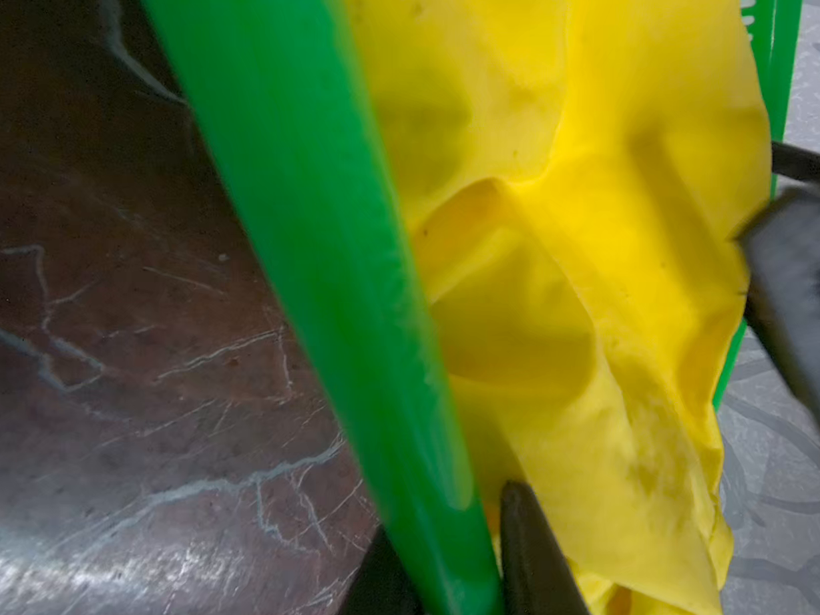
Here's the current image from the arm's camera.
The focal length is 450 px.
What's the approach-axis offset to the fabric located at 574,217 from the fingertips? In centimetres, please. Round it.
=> 8cm
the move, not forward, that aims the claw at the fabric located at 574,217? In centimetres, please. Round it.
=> Right: 4cm; up: 3cm
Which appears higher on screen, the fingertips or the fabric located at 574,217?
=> The fabric located at 574,217
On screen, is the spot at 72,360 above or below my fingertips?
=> Above
